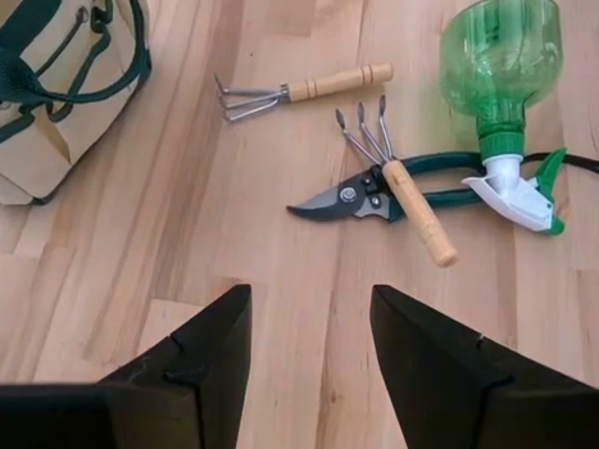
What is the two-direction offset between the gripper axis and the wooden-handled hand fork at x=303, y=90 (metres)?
It's 0.012 m right and 0.050 m up in the gripper's frame.

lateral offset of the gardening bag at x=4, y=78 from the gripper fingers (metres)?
Should be 0.155 m left.

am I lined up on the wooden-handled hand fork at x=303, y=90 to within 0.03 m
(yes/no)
No.

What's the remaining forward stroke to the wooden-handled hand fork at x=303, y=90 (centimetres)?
Something like 28.6 cm.

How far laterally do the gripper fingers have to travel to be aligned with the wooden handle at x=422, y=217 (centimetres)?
It comes to 8.9 cm right.

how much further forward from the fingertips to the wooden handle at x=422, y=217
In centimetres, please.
Around 17.6 cm to go.

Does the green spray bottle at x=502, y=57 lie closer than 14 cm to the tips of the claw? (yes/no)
No.

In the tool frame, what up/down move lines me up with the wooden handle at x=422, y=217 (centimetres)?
The TCP, moving up or down in the tool frame to center on the wooden handle at x=422, y=217, needs to go 3.1 cm down.

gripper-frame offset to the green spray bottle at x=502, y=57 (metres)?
In gripper coordinates, the offset from the fingertips to the green spray bottle at x=502, y=57 is 0.156 m right, 0.075 m up and 0.235 m forward.

